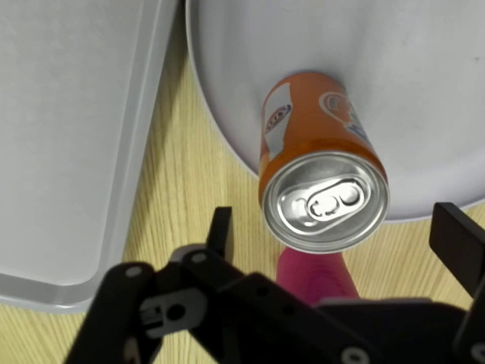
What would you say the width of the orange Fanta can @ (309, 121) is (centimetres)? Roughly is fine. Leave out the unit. 5
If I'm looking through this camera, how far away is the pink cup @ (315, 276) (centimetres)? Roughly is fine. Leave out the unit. 27
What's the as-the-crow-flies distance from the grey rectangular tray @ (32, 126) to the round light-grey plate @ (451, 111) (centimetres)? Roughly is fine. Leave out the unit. 28
